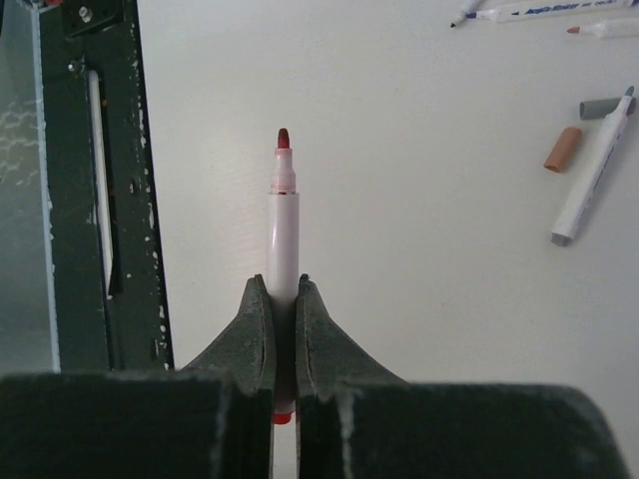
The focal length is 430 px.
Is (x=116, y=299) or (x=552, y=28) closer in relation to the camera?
(x=552, y=28)

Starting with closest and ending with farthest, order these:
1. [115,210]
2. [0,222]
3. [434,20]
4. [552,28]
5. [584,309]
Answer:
[584,309]
[552,28]
[434,20]
[115,210]
[0,222]

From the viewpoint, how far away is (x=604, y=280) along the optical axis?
0.297 meters

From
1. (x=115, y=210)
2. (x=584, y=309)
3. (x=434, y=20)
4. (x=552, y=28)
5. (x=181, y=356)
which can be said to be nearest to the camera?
(x=584, y=309)

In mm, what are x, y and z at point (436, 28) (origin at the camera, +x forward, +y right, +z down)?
(343, 92, -166)

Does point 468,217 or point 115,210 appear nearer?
point 468,217

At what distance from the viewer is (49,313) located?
0.404 meters

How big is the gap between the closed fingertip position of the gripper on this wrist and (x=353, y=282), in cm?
19.4

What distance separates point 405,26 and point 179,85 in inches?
8.25

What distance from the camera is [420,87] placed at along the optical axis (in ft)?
1.121

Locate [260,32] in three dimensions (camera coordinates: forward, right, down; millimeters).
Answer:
(383, -54, -186)

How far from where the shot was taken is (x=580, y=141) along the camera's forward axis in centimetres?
30.9

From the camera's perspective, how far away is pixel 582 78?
314 mm

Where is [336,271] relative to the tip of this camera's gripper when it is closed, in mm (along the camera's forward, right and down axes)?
(194, 24, 9)

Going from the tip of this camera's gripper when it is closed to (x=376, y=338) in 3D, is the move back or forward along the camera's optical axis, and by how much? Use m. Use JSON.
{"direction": "forward", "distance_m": 0.181}

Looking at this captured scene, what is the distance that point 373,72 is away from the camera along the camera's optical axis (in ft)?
1.156

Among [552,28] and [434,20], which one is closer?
[552,28]

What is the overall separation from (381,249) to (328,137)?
0.337ft

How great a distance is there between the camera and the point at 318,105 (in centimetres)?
36.2

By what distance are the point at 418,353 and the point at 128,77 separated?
0.371 metres

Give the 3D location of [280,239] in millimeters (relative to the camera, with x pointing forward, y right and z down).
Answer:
(117, -11, 0)

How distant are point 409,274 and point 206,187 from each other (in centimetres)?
19.1

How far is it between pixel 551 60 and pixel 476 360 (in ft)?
0.731

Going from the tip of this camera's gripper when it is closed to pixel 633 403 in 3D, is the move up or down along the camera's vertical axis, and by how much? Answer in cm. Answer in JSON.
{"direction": "down", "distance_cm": 8.8}

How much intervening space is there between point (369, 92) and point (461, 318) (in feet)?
0.624

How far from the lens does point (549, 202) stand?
31.0 cm

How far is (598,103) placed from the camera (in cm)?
30.4
